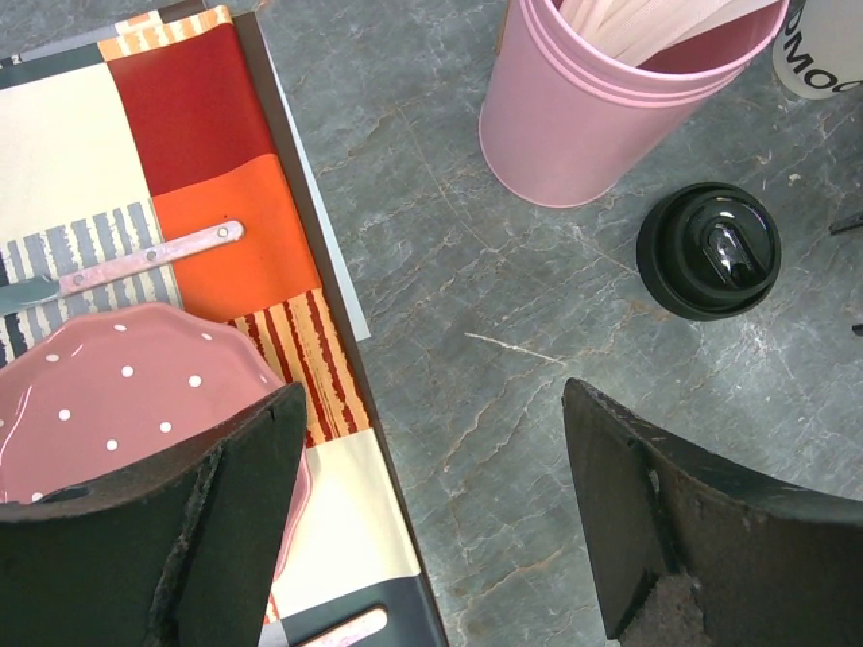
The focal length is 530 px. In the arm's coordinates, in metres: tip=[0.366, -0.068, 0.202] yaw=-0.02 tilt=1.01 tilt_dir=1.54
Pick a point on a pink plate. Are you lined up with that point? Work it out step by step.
Pink plate: at (127, 383)
Going straight down, the gripper lands at: (429, 392)
Error right in the picture: about -0.183 m
Error up in the picture: about 0.005 m
Picture right, in the arm's axes = (cos(yaw), sin(yaw)) = (cos(-0.02), sin(-0.02)) = (1.000, -0.020)
Picture up, in the arm's axes = (-sin(yaw), cos(yaw)) = (0.020, 1.000)
Move = error right * picture right + error up * picture up = -0.183 * (1.000, -0.020) + 0.005 * (0.020, 1.000) = (-0.183, 0.009) m
Target = tip + move = (0.366, -0.068) + (-0.183, 0.009) = (0.183, -0.059) m
Distance to move = sqrt((-0.183)^2 + 0.009^2) = 0.183 m
Lined up (within 0.02 m)? 0.183 >= 0.02, so no
